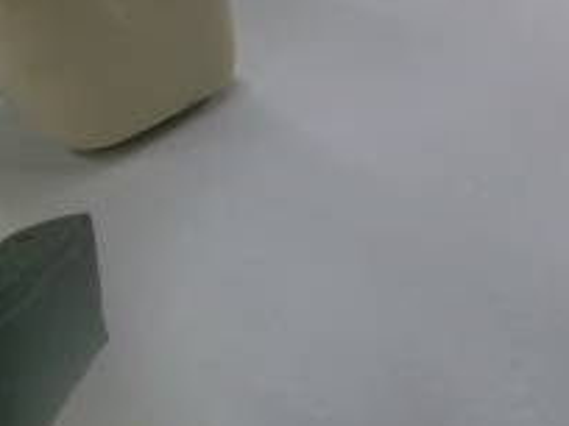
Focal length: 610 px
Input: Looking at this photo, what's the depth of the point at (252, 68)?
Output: About 25.8 centimetres
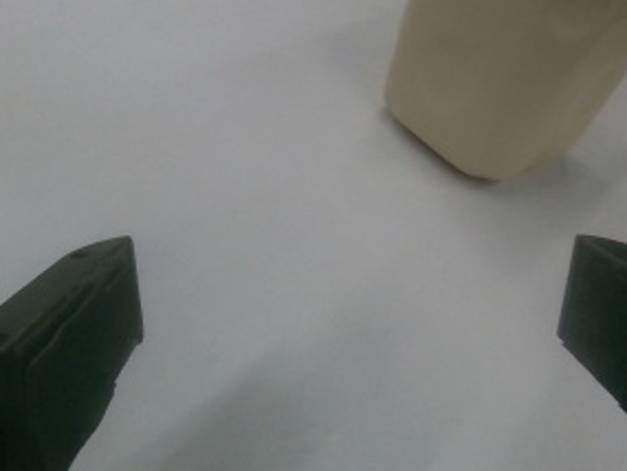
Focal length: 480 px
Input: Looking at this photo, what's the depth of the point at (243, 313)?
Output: About 15.8 centimetres
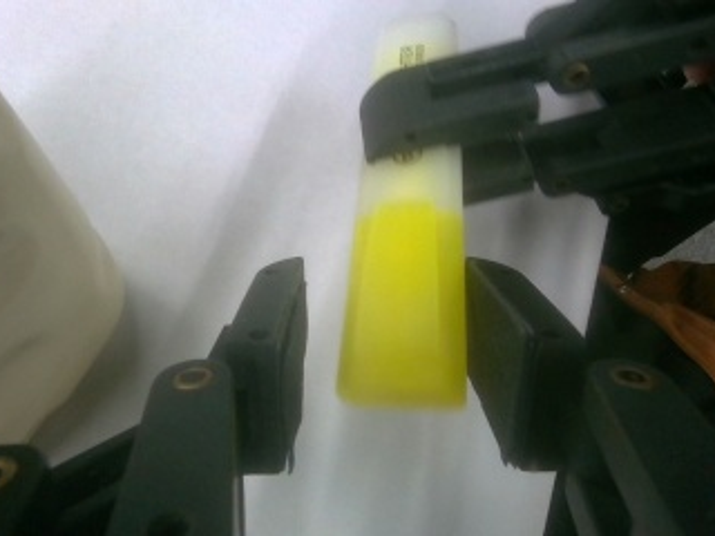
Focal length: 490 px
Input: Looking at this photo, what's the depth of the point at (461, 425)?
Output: About 16.2 centimetres
